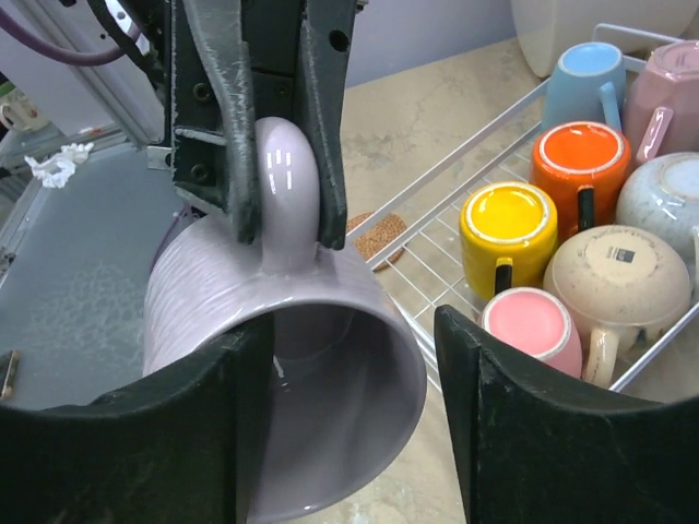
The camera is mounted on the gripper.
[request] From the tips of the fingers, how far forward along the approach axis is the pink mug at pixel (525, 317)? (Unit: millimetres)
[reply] 76mm
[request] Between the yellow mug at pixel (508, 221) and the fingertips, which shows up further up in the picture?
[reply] The yellow mug at pixel (508, 221)
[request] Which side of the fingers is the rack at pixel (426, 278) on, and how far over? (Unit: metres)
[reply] Right 0.085m
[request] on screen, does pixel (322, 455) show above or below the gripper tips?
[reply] Below
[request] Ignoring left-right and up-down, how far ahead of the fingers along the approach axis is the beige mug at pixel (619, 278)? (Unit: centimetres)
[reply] 10.3cm
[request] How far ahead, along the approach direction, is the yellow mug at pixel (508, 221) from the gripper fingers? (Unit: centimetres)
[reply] 18.1cm
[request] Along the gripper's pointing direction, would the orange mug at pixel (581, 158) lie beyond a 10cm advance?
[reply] Yes
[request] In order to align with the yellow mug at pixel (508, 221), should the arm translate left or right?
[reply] Right
